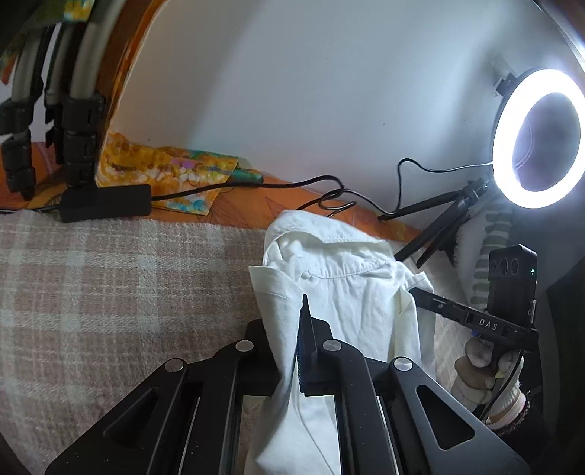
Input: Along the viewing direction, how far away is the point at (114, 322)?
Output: Roughly 8.6 centimeters
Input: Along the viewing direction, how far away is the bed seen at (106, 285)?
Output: Roughly 9.3 centimeters
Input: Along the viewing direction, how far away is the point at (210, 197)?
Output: Roughly 17.4 centimeters
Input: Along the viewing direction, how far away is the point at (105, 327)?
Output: Roughly 8.2 centimeters
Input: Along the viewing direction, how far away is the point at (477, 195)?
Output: Roughly 26.7 centimeters
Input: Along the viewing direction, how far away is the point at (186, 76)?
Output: Roughly 12.5 centimeters
